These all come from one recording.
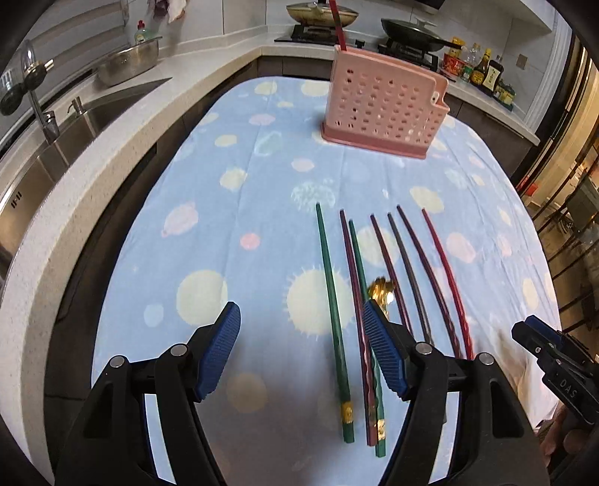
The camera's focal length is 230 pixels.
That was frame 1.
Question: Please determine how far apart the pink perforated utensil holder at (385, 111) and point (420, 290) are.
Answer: The vector from the pink perforated utensil holder at (385, 111) to point (420, 290) has a length of 23.6 centimetres.

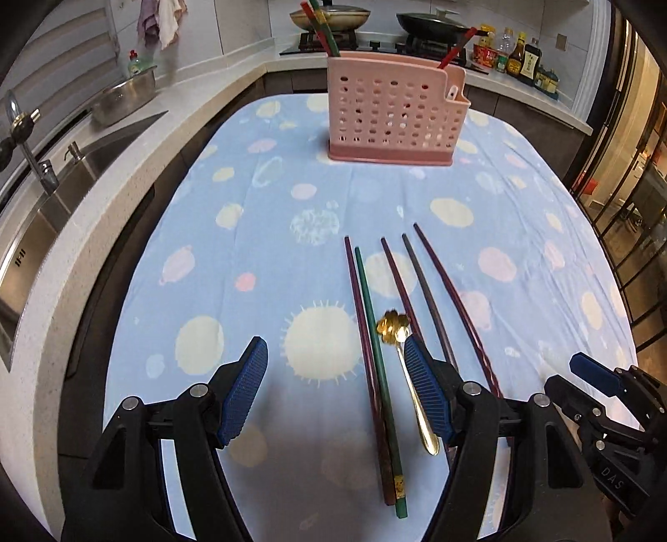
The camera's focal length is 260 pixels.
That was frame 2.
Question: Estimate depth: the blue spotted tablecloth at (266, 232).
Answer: From the viewpoint of this photo, the blue spotted tablecloth at (266, 232) is 25.2 centimetres away.

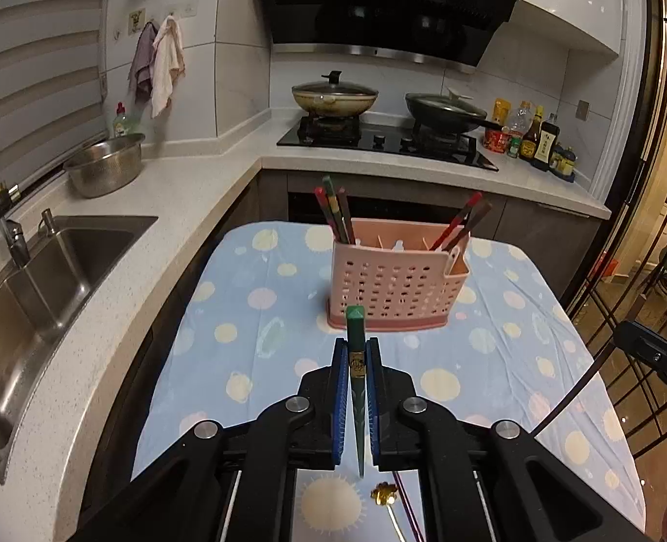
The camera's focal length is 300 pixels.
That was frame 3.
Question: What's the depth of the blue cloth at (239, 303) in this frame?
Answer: The blue cloth at (239, 303) has a depth from the camera of 43.9 centimetres.

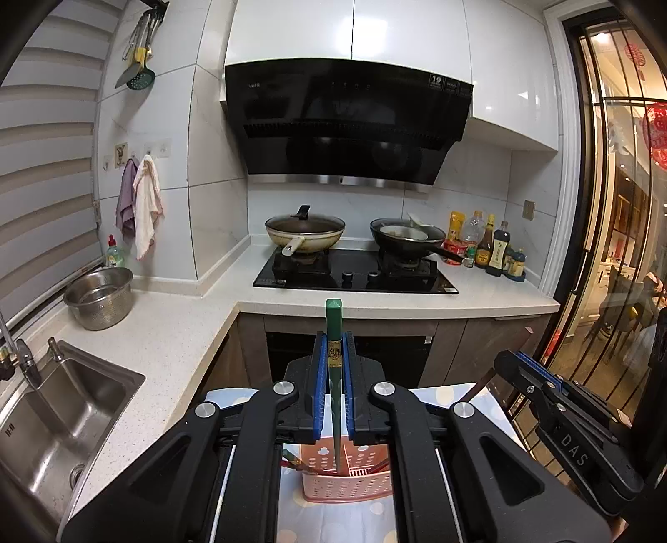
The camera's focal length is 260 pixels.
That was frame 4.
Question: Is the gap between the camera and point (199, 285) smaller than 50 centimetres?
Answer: No.

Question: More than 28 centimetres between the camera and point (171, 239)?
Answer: Yes.

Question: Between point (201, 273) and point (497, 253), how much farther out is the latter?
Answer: The offset in depth of point (497, 253) relative to point (201, 273) is 25.9 centimetres.

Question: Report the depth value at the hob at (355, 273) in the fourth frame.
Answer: The camera sees the hob at (355, 273) in the fourth frame at a depth of 99.4 centimetres.

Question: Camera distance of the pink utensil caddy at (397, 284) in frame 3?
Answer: The pink utensil caddy at (397, 284) in frame 3 appears at a camera distance of 36.1 centimetres.

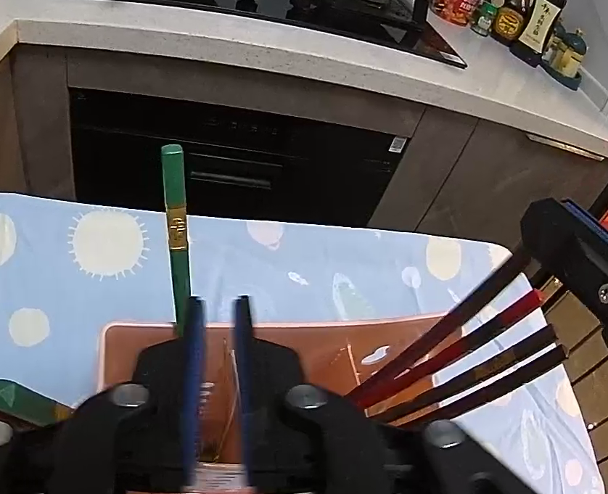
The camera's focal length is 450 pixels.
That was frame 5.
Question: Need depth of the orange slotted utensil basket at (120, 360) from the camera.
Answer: From where the picture was taken, the orange slotted utensil basket at (120, 360) is about 17.5 centimetres away.

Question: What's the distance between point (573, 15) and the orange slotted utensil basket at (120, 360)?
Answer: The segment joining point (573, 15) and the orange slotted utensil basket at (120, 360) has a length of 139.2 centimetres.

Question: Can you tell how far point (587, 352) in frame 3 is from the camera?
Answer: Along the camera's viewing axis, point (587, 352) in frame 3 is 37.6 centimetres out.

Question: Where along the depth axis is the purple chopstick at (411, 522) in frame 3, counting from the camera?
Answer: The camera is separated from the purple chopstick at (411, 522) in frame 3 by 21.5 centimetres.

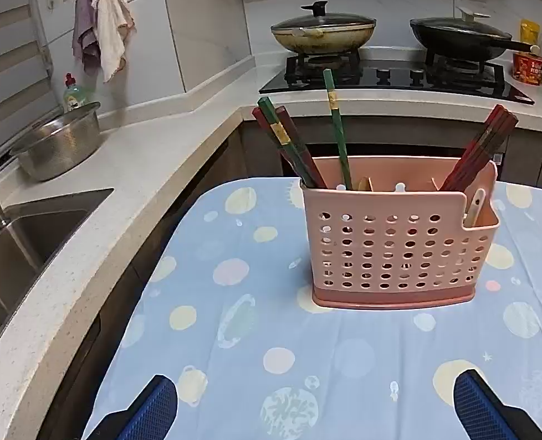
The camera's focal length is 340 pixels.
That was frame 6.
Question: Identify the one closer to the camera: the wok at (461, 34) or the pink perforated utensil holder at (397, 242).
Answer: Comparing the wok at (461, 34) and the pink perforated utensil holder at (397, 242), the smaller distance from the camera belongs to the pink perforated utensil holder.

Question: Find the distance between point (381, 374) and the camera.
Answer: The distance between the camera and point (381, 374) comes out to 27.1 centimetres.

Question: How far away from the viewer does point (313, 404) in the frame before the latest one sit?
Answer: Point (313, 404) in the frame before the latest one is at a depth of 8.1 centimetres.

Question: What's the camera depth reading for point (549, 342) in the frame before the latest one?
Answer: The camera is separated from point (549, 342) in the frame before the latest one by 15.7 centimetres.

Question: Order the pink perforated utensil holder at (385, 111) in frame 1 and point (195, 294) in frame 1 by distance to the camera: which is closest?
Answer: The pink perforated utensil holder at (385, 111) in frame 1 and point (195, 294) in frame 1 differ in depth, and the closer of them is point (195, 294) in frame 1.

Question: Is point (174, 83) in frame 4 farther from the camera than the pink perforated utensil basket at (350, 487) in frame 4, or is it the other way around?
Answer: Comparing the pink perforated utensil basket at (350, 487) in frame 4 and point (174, 83) in frame 4, the more distant object is point (174, 83) in frame 4.

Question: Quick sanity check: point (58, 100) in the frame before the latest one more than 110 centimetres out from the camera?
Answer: No.

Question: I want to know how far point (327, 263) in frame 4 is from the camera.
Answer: The camera sees point (327, 263) in frame 4 at a depth of 103.6 centimetres.

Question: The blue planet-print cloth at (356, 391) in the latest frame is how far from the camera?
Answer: The blue planet-print cloth at (356, 391) in the latest frame is at a depth of 26.2 centimetres.

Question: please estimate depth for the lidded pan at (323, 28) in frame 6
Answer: The lidded pan at (323, 28) in frame 6 lies at roughly 81.8 centimetres from the camera.

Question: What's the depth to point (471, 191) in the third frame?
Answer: The camera is separated from point (471, 191) in the third frame by 83.4 centimetres.

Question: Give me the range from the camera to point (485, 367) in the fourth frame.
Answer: Along the camera's viewing axis, point (485, 367) in the fourth frame is 91.5 centimetres out.

